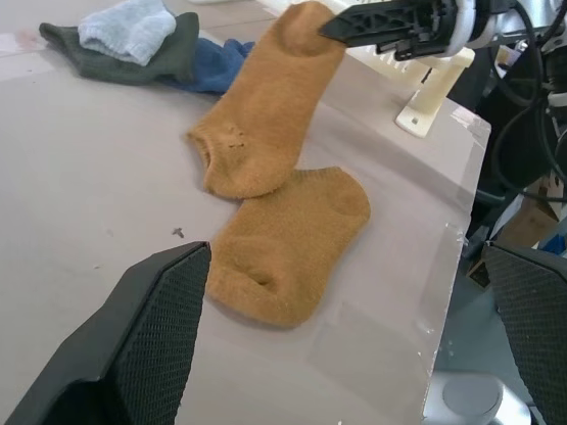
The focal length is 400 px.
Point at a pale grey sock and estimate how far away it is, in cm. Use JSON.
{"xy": [129, 31], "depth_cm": 34.7}
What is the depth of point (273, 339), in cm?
22.0
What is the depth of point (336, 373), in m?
0.22
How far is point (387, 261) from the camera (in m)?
0.31
